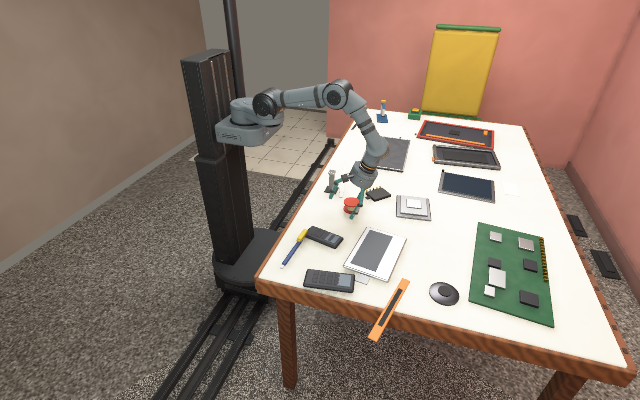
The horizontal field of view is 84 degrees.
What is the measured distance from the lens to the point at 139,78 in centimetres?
302.4

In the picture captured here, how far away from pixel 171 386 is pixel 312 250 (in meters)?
0.947

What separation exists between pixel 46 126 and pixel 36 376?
1572 mm

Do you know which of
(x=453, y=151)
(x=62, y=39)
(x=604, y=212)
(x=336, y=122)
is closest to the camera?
(x=453, y=151)

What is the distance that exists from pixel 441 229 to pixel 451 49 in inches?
76.08

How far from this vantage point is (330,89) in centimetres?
119.1

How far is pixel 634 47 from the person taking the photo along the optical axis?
8.389 ft

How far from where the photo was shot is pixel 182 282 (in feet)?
6.882

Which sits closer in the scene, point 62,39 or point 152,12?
point 62,39

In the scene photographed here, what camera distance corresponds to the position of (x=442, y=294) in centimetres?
106.9

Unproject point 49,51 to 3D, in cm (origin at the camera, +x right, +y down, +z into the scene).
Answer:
(-174.4, -95.7, 227.9)

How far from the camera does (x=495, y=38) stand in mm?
2592

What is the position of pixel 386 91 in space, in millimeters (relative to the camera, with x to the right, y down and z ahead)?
(643, -1050, 3420)

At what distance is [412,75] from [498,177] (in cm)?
189.0

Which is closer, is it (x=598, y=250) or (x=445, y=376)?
(x=445, y=376)

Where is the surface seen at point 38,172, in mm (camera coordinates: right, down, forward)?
(-1868, -182, 2346)

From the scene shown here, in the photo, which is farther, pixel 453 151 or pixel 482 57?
pixel 482 57

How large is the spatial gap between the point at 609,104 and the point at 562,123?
1.261 ft

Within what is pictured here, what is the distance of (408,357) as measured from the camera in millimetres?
1716

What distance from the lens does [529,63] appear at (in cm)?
295.2

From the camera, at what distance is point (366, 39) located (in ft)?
10.580

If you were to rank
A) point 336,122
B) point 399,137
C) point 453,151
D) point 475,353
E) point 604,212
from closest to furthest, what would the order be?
point 475,353 < point 453,151 < point 399,137 < point 604,212 < point 336,122

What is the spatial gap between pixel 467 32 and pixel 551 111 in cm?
114.0
